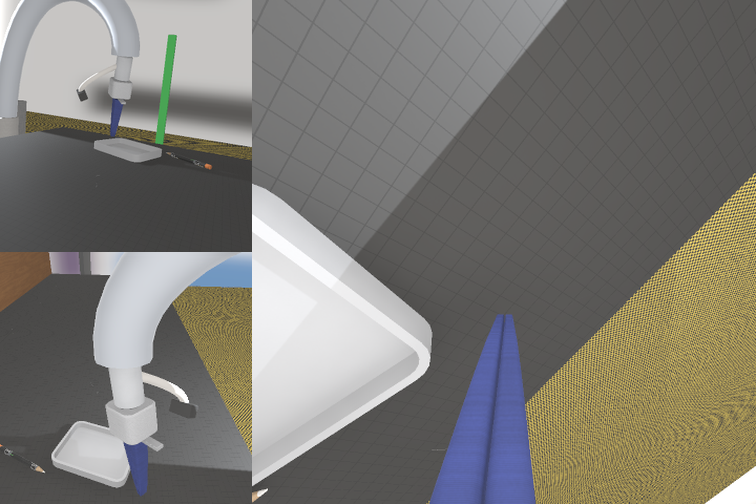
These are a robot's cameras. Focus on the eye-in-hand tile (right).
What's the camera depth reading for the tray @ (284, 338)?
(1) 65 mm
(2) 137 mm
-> (2) 137 mm
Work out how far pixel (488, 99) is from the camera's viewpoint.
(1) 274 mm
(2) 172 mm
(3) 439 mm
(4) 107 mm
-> (4) 107 mm
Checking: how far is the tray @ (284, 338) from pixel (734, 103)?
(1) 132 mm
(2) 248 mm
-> (2) 248 mm
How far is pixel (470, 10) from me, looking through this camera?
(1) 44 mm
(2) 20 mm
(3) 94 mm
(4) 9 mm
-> (3) 94 mm
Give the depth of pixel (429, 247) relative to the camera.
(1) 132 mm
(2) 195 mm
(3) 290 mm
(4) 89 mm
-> (1) 132 mm
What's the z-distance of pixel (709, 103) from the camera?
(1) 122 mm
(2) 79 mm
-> (1) 122 mm
